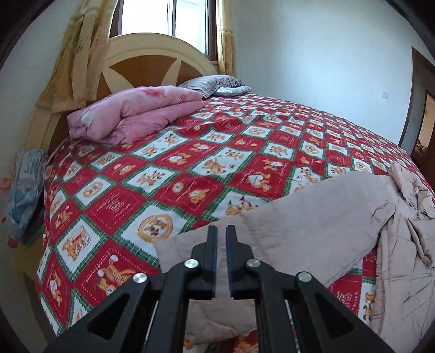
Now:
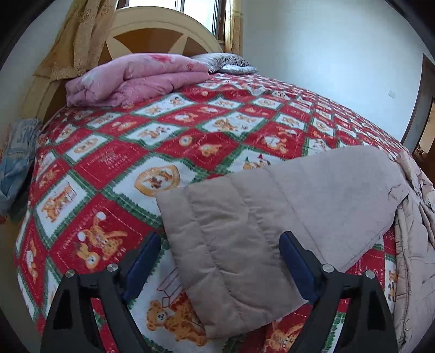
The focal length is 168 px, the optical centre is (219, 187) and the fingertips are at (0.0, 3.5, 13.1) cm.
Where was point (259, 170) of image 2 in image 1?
[236, 217]
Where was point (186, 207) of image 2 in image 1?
[176, 254]
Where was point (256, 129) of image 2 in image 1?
[242, 166]
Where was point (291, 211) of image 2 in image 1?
[261, 254]
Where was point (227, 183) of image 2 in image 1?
[208, 232]
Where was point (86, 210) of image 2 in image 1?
[101, 252]
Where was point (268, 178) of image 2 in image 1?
[243, 225]
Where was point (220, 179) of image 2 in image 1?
[202, 229]
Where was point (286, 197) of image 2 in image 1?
[258, 241]
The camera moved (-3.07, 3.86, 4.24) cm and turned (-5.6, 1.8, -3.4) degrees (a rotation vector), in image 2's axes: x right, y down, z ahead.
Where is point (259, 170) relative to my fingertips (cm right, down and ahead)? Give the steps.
Match in image 1: (236, 217)
Lens distortion: small
Without the rotation = (236, 217) rotated by (5.6, -1.8, 3.4) degrees = (229, 201)
Shift in y = 201 - 170 = 31 px
Pixels from centre = 201 - 187 = 14 px
Depth = (focal length * move down - pixels from centre * move ahead) / shift = (168 * 3.86 - 14 * 4.24) / 31 = (648.48 - 59.36) / 31 = 589.12 / 31 = 19.0 cm
Right of the camera ≈ 4.7 cm
Down from the camera ≈ -1.9 cm
From the fingertips = (right, down, depth) - fingertips = (4.7, -1.9, 19.0) - (0.0, 3.5, 13.1) = (4.7, -5.4, 5.9) cm
Between the fingers? no
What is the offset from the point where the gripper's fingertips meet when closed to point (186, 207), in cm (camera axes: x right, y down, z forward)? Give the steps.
Match in image 1: (176, 254)
Lens distortion: too large to triangulate
Depth by eye ≈ 13.8 cm
Right of the camera = (x - centre x) * depth / focal length = (186 - 219) * 13.8 / 168 = -2.7 cm
Down from the camera = (y - centre y) * depth / focal length = (207 - 187) * 13.8 / 168 = 1.6 cm
From the fingertips = (right, down, depth) - fingertips = (-2.7, 1.6, 13.8) - (0.0, 3.5, 13.1) = (-2.7, -1.9, 0.7) cm
Between the fingers? maybe
